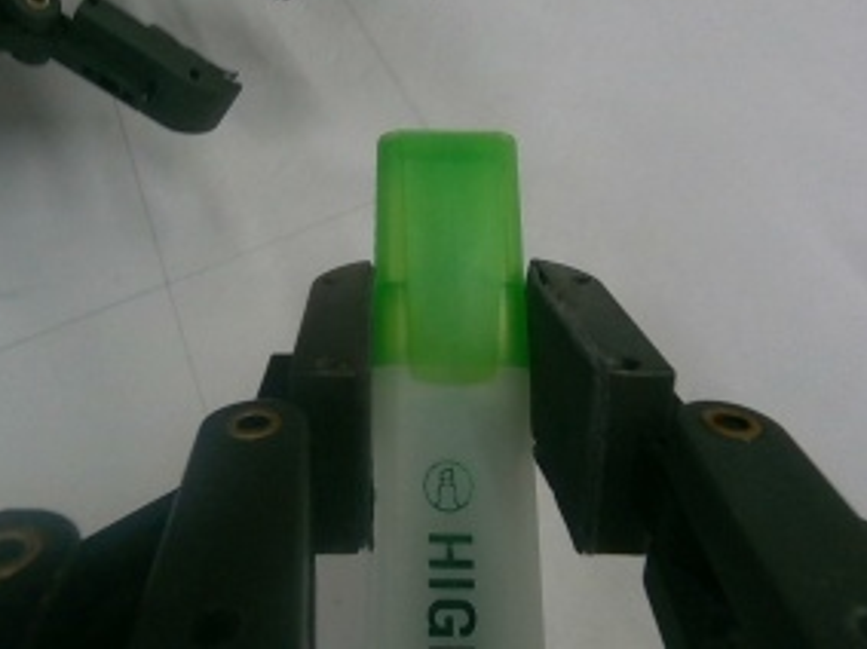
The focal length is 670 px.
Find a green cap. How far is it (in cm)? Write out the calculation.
Pixel: (448, 228)
Edges: (378, 257), (522, 257)
Apparent size = 522 − 378 = 144 px
Actual size ≈ 1.9 cm
Depth = focal length × actual size / apparent size = 670 × 1.9 / 144 = 8.8 cm
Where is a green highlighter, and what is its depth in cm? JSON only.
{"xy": [458, 561], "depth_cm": 7.4}
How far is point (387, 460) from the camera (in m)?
0.078
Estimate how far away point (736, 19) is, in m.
0.229
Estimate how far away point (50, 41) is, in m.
0.157
